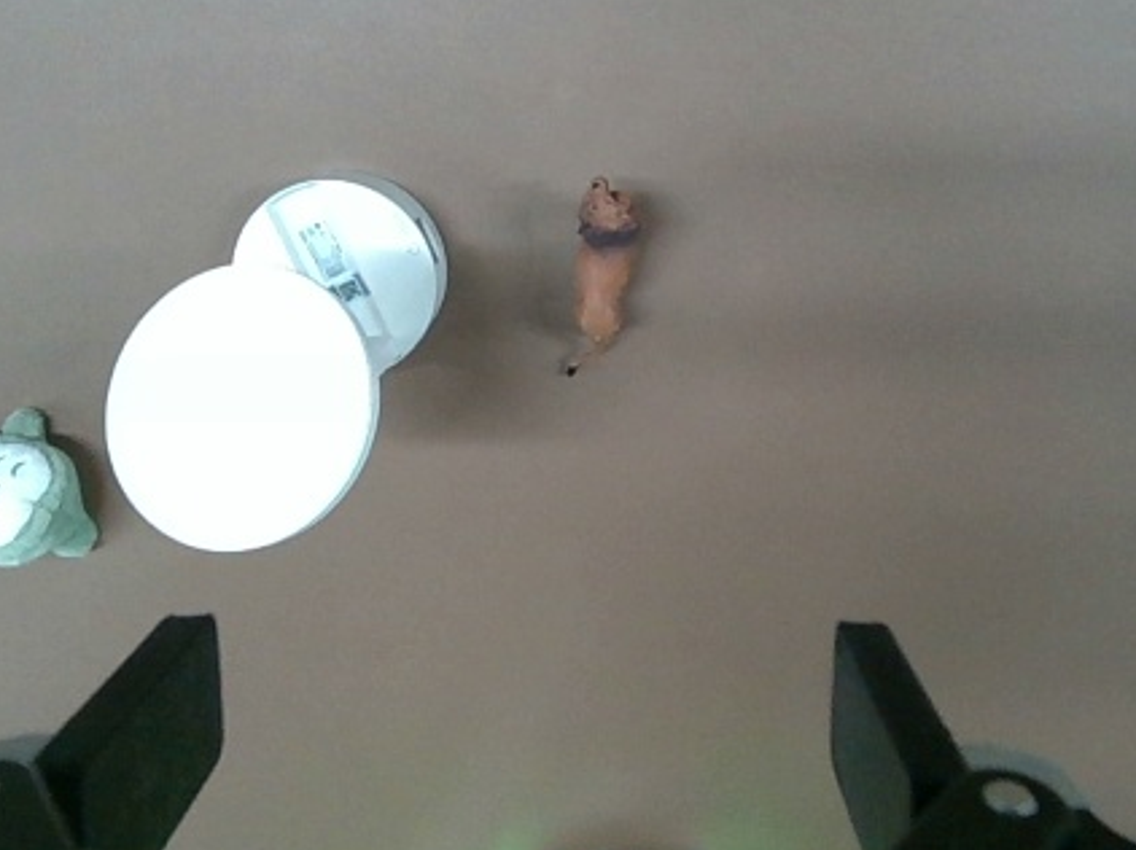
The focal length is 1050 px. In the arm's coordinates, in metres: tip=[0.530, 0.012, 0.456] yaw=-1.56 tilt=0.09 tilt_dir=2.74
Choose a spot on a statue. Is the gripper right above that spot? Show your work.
Statue: pixel (601, 275)
Where the gripper would land: (604, 274)
Offset right in the image ≈ -0.001 m
Offset up in the image ≈ 0.000 m
Image right, in the arm's axes = (cos(yaw), sin(yaw)) = (cos(-1.56), sin(-1.56)) = (0.011, -1.000)
Image up, in the arm's axes = (-sin(yaw), cos(yaw)) = (1.000, 0.011)
Move = offset right × image right + offset up × image up = -0.001 × (0.011, -1.000) + 0.000 × (1.000, 0.011) = (0.000, 0.001) m
Goal = tip + move = (0.530, 0.012) + (0.000, 0.001) = (0.530, 0.013) m
Length of the move = √(0.000² + 0.001²) = 0.001 m
Lined up (within 0.02 m)? 0.001 < 0.02, so yes
